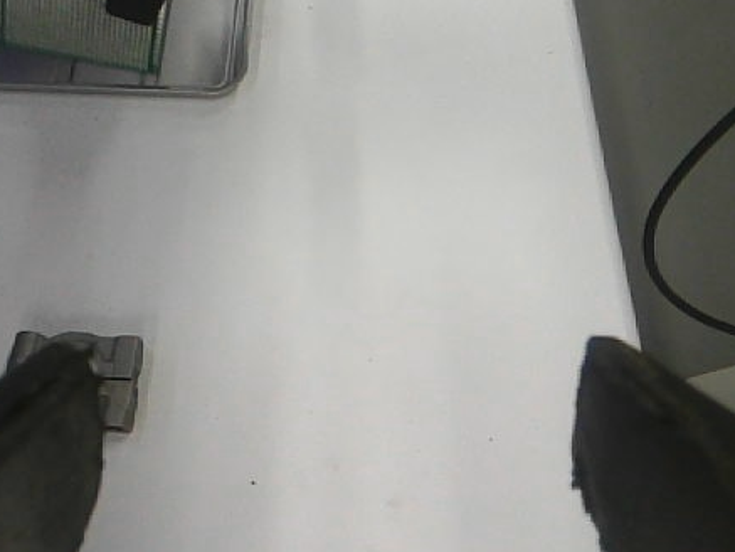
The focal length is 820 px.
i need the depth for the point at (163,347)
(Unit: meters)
0.358 meters.
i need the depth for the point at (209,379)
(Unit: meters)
0.353 meters.
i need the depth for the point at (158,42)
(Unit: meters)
0.412 meters.
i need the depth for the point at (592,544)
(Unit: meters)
0.336 meters.
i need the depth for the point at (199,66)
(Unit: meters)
0.424 meters.
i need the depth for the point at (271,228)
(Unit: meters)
0.387 meters.
